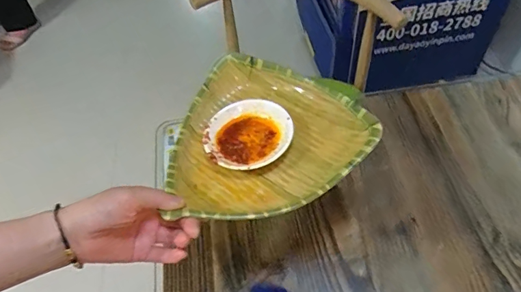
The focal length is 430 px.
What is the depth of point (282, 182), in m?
0.461
